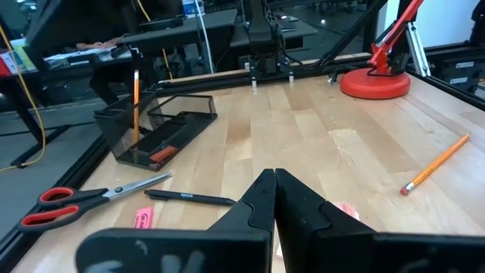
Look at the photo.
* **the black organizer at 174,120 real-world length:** 22 centimeters
